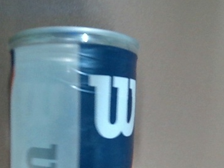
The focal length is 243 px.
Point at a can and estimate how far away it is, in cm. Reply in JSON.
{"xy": [74, 151], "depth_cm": 10.9}
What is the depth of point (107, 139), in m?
0.113
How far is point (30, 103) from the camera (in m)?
0.111
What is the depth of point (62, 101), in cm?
10.7
